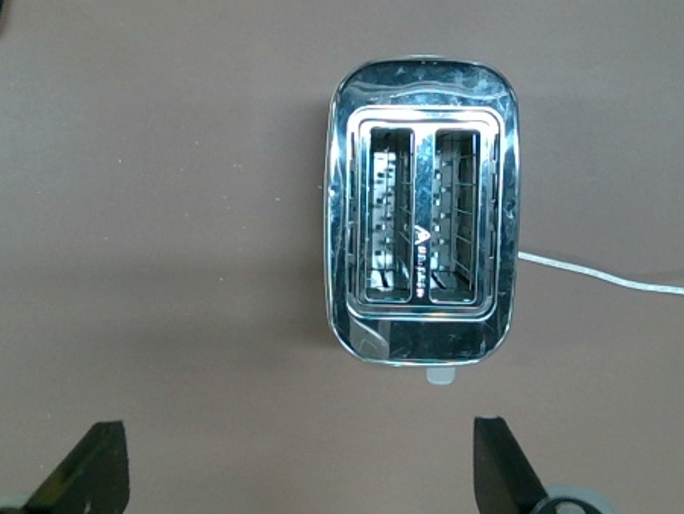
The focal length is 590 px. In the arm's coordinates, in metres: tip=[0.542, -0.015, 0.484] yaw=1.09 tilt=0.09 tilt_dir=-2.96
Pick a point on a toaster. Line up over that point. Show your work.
Toaster: at (423, 236)
Going straight down, the gripper lands at: (343, 271)
Gap right in the image ≈ 0.064 m
Gap up in the image ≈ 0.027 m
Image right, in the arm's axes = (cos(yaw), sin(yaw)) = (cos(1.09), sin(1.09)) = (0.462, 0.887)
Image up, in the arm's axes = (-sin(yaw), cos(yaw)) = (-0.887, 0.462)
Move = gap right × image right + gap up × image up = 0.064 × (0.462, 0.887) + 0.027 × (-0.887, 0.462) = (0.006, 0.069) m
Target = tip + move = (0.542, -0.015) + (0.006, 0.069) = (0.548, 0.054) m
Distance to move = √(0.006² + 0.069²) = 0.069 m
Lined up to begin with (within 0.02 m)? 0.069 ≥ 0.02, so no
